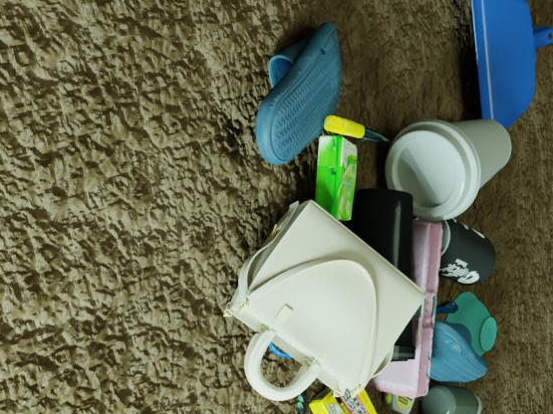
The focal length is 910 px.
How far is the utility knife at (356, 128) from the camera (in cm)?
109.1
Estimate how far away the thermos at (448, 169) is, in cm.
125.0
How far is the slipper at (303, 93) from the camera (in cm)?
99.8
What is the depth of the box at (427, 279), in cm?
120.4
